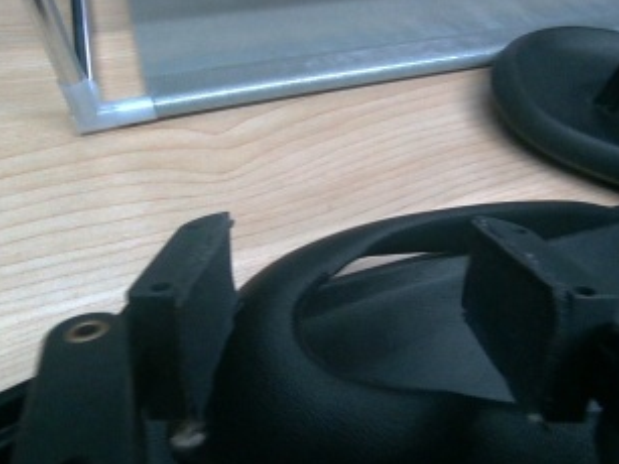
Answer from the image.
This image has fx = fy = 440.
(1) how far is it the surface at [525, 69] to the surface at [519, 418]
Report lengths in cm. Reply in plain English.
Solution: It's about 20 cm.
(2) Measure how far the surface at [369, 53] and the surface at [585, 178] are from each other. Report lengths in cm. Reply in plain English.
Solution: About 13 cm.
(3) Tell me the distance from the camera to the surface at [226, 339]. Report lengths in cm. Reply in plain English.
Solution: The camera is 10 cm from the surface at [226, 339].
(4) Is the camera closer to the surface at [585, 178] than to the surface at [442, 261]?
Solution: no
